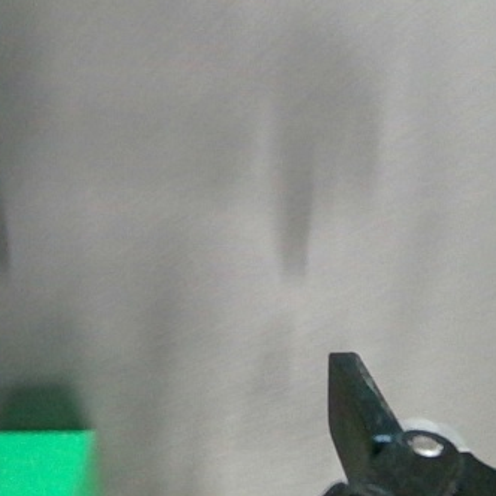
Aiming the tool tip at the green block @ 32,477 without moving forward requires 0.040 metres to the left and 0.031 metres down.
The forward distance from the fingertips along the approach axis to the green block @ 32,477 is 0.008 metres.
